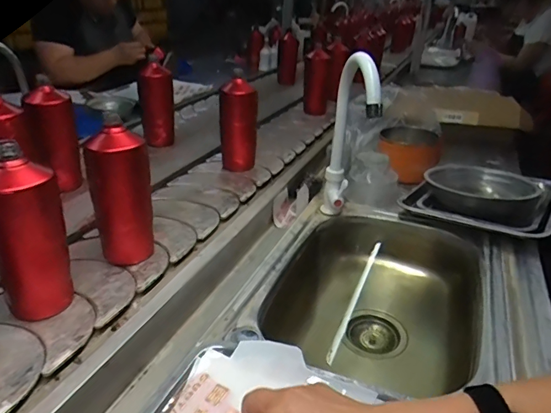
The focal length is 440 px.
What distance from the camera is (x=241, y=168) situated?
1011mm

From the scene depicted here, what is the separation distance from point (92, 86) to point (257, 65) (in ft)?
2.919

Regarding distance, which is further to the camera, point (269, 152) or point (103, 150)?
point (269, 152)

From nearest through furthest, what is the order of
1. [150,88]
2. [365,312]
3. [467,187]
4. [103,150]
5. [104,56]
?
[103,150] → [365,312] → [467,187] → [150,88] → [104,56]

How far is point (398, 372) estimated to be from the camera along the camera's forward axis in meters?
0.641

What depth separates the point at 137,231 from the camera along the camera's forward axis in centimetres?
65.5

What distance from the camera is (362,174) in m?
0.929

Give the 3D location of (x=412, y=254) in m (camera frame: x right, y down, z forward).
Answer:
(0.256, 0.090, 0.826)

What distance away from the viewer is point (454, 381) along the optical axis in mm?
643

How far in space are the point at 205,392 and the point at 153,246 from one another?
276 mm

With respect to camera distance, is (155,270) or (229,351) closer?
(229,351)

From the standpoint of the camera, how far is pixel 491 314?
0.612 metres

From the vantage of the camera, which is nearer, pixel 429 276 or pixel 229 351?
pixel 229 351

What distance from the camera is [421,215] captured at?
838 mm

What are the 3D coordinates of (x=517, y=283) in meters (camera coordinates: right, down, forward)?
(0.367, 0.117, 0.671)

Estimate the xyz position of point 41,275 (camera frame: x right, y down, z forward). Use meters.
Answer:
(-0.285, 0.084, 0.539)

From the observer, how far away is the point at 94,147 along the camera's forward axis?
23.58 inches

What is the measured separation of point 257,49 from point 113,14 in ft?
2.534

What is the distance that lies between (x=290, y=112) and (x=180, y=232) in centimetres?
84.1

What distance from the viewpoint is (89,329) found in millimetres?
529

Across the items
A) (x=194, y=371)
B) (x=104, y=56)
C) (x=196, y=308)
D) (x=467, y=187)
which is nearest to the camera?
(x=194, y=371)

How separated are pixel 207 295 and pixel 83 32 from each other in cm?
153.0

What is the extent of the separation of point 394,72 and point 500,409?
245.4cm
